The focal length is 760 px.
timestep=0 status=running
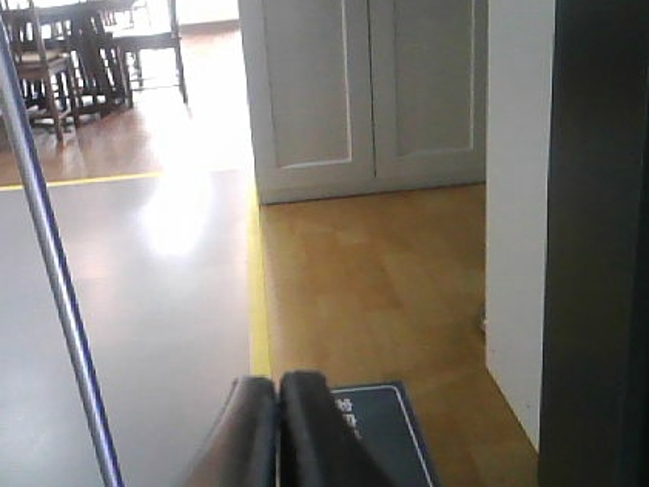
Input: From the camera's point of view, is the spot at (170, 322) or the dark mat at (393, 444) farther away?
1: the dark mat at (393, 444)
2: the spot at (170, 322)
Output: 2
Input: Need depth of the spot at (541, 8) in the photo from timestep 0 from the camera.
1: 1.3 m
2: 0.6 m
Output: 1
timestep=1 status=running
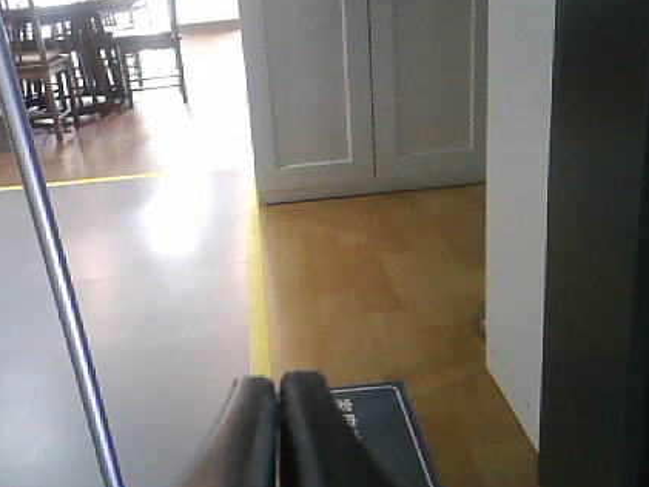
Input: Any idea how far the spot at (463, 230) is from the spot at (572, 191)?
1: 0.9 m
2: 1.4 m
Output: 2
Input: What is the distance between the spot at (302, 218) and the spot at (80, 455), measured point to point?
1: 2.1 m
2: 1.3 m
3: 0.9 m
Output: 2
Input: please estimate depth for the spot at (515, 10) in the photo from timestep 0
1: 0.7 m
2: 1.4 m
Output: 2
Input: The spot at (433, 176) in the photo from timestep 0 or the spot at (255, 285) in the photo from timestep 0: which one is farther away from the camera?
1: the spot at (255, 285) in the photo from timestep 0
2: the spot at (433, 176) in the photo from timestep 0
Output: 2
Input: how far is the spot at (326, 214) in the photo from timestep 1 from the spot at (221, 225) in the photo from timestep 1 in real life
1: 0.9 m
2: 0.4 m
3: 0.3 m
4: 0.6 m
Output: 2
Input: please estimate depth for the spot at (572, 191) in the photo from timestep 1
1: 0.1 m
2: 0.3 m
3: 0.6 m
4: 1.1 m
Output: 4
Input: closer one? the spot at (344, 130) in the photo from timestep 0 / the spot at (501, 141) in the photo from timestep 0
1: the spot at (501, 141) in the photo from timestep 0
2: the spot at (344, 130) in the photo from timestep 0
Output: 1
